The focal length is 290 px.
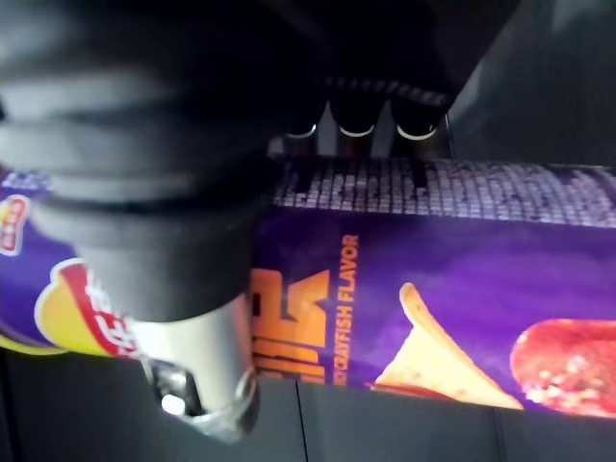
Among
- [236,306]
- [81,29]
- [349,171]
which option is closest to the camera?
[81,29]

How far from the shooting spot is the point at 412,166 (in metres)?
0.088

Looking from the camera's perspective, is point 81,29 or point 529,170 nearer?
point 81,29

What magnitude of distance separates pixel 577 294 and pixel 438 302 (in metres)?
0.031

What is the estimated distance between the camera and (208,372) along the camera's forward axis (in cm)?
6.8

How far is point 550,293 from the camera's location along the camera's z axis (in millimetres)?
69

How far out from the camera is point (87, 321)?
8.9 cm

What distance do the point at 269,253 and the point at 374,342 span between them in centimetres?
3.7

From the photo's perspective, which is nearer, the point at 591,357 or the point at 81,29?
the point at 81,29

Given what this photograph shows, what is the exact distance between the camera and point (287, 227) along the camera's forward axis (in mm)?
77

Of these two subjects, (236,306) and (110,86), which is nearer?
(110,86)

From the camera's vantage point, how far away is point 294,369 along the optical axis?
0.085 metres

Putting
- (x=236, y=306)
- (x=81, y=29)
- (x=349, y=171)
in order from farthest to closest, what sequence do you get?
(x=349, y=171) → (x=236, y=306) → (x=81, y=29)

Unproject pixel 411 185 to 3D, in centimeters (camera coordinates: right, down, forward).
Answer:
(3.1, -1.6, 8.2)

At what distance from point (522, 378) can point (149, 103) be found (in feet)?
0.331

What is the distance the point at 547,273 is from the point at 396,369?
44mm

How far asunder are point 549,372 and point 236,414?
0.079 m

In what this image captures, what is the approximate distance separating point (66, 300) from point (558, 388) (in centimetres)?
13.7

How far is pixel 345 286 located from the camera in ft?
0.249

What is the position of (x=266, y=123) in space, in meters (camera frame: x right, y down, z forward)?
(-0.006, -0.022, 0.053)

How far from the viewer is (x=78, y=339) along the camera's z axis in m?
0.093

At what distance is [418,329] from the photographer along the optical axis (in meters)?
0.075

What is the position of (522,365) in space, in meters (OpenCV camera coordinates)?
(0.056, 0.031, 0.073)
